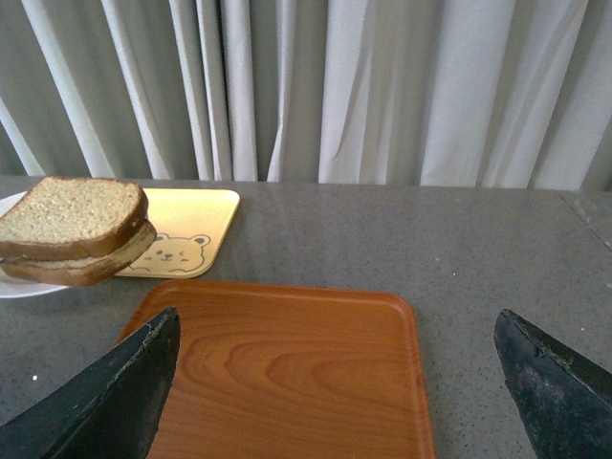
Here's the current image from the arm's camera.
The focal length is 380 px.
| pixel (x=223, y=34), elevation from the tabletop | 9.7 inches |
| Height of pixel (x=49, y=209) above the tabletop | 4.6 inches |
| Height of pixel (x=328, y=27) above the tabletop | 10.1 inches |
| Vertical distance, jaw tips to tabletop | 9.5 inches |
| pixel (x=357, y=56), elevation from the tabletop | 8.7 inches |
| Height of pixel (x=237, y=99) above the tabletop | 6.0 inches |
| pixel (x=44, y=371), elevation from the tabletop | 0.0 inches |
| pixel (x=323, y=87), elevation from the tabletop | 6.7 inches |
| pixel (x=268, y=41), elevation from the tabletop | 9.2 inches |
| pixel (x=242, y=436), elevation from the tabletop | 0.0 inches |
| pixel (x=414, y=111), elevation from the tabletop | 5.2 inches |
